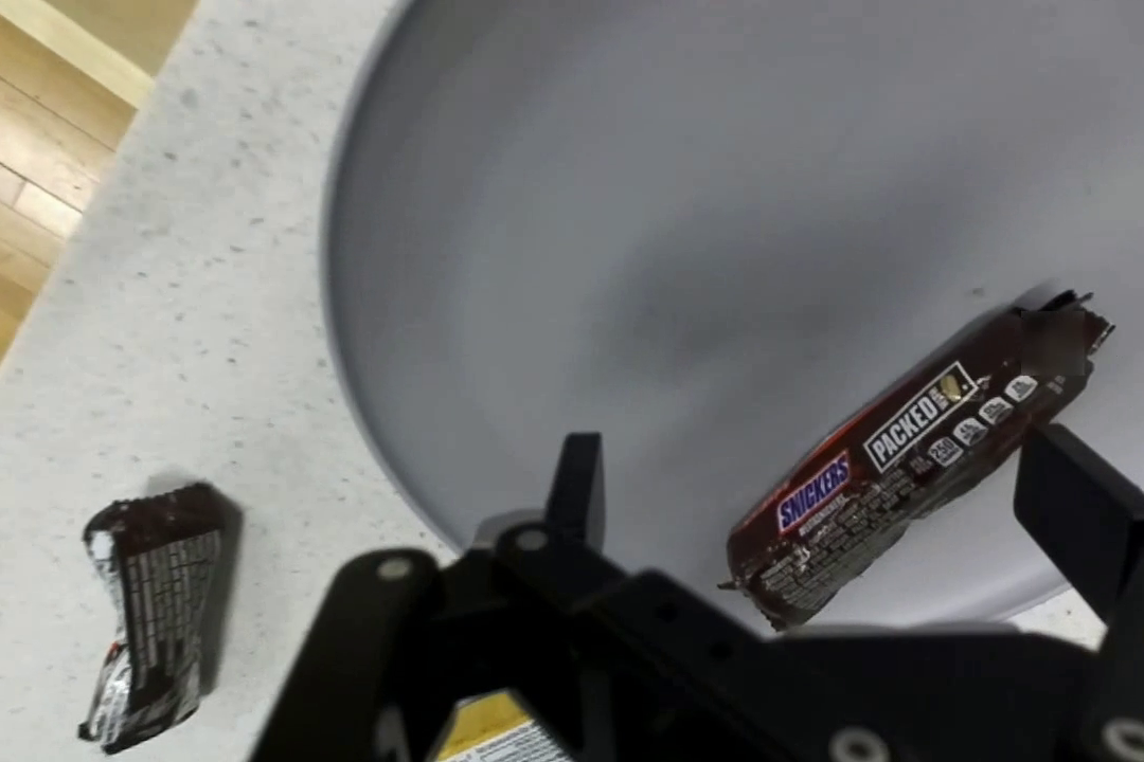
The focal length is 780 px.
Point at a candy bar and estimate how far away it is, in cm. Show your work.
Location: (913, 456)
Opposite edges: (739, 591), (1089, 310)
Size in the image = √((1089 - 739)² + (591 - 310)²) = 449 px
True size ≈ 12.9 cm
Distance from the camera = focal length × true size / size in the image = 780 × 12.9 / 449 = 22.4 cm
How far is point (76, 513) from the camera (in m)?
0.254
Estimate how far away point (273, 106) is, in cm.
18.7
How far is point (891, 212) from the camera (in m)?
0.205
